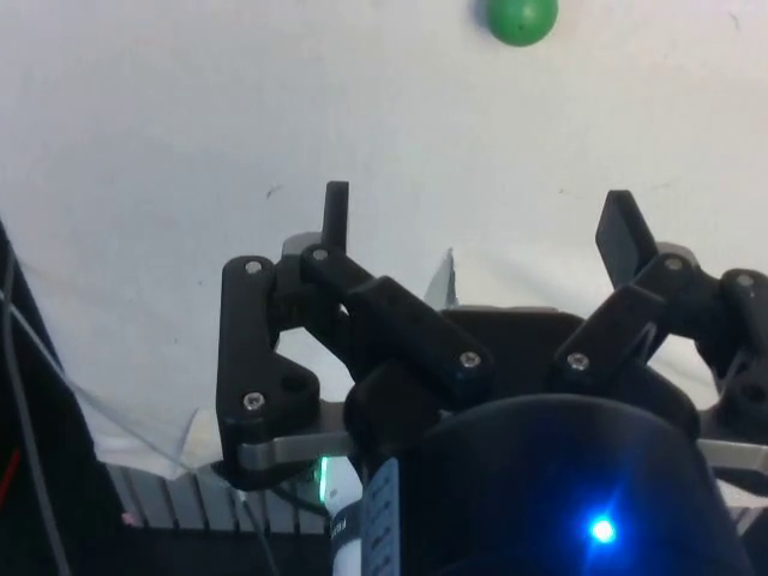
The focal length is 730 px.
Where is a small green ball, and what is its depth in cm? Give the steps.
Location: (519, 23)
Opposite edges: (489, 23), (553, 23)
Size in pixels = 553 - 489 = 64 px
Physical size ≈ 3.8 cm
Distance = focal length · physical size / size in pixels = 730 · 3.8 / 64 = 43.3 cm
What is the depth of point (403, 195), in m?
0.577
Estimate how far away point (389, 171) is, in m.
0.561
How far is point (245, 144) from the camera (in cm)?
54.8
